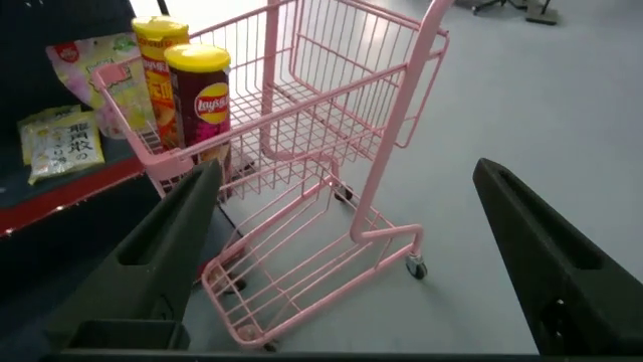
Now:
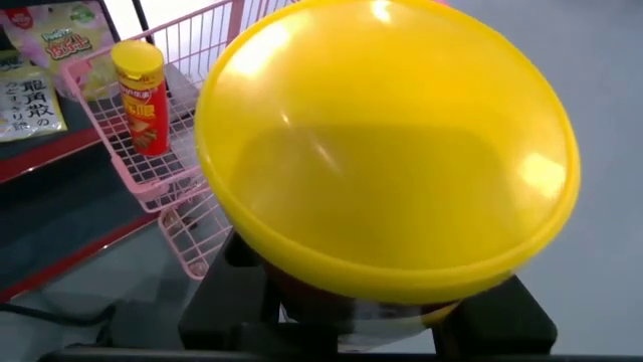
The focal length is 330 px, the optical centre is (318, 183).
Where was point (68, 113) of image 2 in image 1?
[108, 148]
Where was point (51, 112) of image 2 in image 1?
[91, 146]
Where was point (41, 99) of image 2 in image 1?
[83, 136]
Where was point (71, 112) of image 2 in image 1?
[111, 147]
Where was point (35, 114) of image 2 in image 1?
[75, 149]
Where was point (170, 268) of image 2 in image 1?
[215, 341]
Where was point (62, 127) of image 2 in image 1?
[100, 159]
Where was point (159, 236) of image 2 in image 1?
[203, 297]
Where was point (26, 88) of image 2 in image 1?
[72, 130]
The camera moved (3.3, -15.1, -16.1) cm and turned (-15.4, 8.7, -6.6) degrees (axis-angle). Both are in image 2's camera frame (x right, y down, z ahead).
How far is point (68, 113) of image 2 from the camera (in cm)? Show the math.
Same point in image 1: (108, 148)
Lens distortion: small
Without the rotation = (108, 148) rotated by (15.4, -8.7, 6.6) degrees = (19, 9)
Disparity in y = 9 - 113 = -104 px
Pixels from centre = 9 - 183 = -174 px
Depth = (focal length * move down - pixels from centre * move ahead) / disparity = (330 * (-15.1) - (-174) * (-16.1)) / (-104) = (-4983 - 2801.4) / (-104) = -7784.4 / (-104) = 74.8 cm
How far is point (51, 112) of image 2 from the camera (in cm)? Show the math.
Same point in image 1: (91, 146)
Lens distortion: small
Without the rotation = (91, 146) rotated by (15.4, -8.7, 6.6) degrees = (-5, 2)
Disparity in y = 2 - 112 = -110 px
Pixels from centre = 2 - 183 = -181 px
Depth = (focal length * move down - pixels from centre * move ahead) / disparity = (330 * (-15.1) - (-181) * (-16.1)) / (-110) = (-4983 - 2914.1) / (-110) = -7897.1 / (-110) = 71.8 cm
